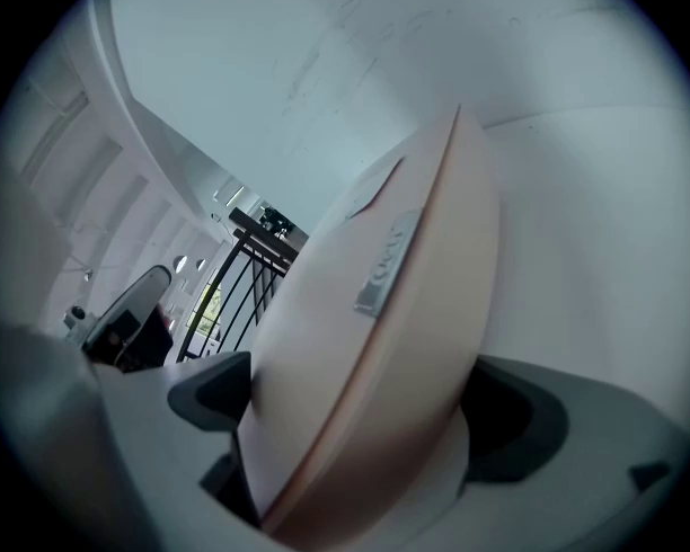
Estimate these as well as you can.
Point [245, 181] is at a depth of 0.71m.
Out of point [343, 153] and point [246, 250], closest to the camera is point [343, 153].
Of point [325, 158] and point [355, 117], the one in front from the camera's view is point [355, 117].
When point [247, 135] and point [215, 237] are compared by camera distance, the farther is point [215, 237].
